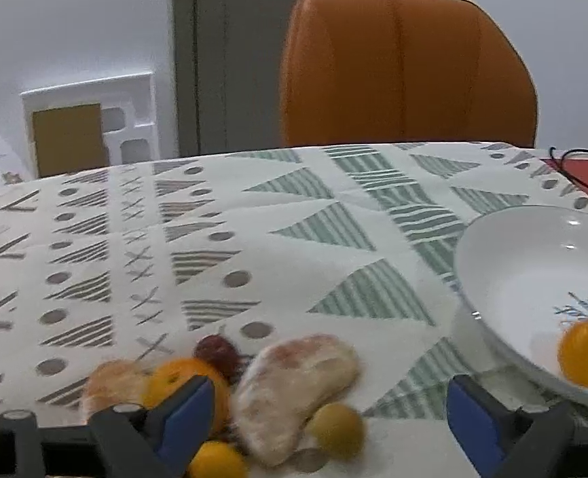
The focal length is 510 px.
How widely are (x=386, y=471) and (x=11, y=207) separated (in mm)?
403

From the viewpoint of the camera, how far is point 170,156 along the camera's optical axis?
1707 mm

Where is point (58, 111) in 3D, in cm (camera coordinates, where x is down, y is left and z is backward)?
(-42.3, 77.6, -149.1)

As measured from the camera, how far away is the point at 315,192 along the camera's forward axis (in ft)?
1.452

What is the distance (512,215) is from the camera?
353 mm

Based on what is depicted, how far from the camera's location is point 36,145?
1516mm

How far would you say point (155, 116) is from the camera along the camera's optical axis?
1623mm

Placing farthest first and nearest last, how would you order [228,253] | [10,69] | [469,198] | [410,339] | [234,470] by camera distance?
[10,69] → [469,198] → [228,253] → [410,339] → [234,470]

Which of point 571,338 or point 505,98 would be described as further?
point 505,98

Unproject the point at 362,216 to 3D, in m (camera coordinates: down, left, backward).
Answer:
(-0.018, -0.056, -0.410)

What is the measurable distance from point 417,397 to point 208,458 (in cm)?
11.6

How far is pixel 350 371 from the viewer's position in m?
0.264

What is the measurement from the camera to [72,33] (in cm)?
142.6

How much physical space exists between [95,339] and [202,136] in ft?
4.951

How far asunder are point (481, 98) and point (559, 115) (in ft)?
1.489

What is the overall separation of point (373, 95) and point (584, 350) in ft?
1.991

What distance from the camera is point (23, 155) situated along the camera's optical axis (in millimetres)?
1550

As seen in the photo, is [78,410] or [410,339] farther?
[410,339]

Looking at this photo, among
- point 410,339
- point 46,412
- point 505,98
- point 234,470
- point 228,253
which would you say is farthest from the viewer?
point 505,98

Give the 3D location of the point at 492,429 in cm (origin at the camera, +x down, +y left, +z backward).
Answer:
(4.4, -4.6, -10.5)

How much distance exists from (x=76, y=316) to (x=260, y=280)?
0.124m

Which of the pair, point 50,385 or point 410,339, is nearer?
point 50,385

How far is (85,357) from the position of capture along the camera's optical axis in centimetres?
26.9
